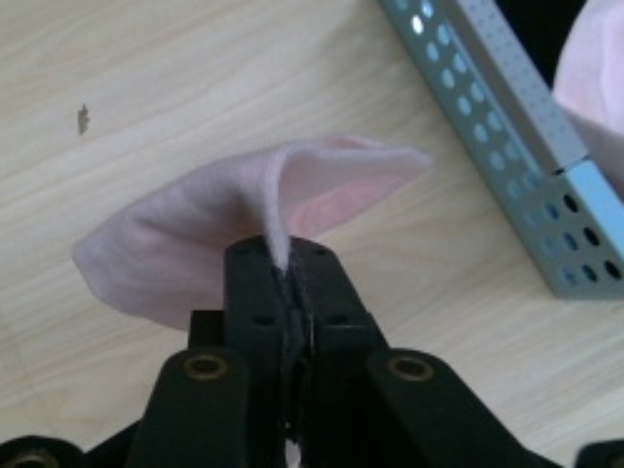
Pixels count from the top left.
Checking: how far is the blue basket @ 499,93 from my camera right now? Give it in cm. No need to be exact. About 22cm.
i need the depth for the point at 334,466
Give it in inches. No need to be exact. About 3in.
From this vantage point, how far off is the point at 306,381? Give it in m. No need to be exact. About 0.08m.
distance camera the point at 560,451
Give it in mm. About 271mm.
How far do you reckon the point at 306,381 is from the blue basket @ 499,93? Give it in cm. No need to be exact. About 17cm.
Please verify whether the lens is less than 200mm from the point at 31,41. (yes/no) No.
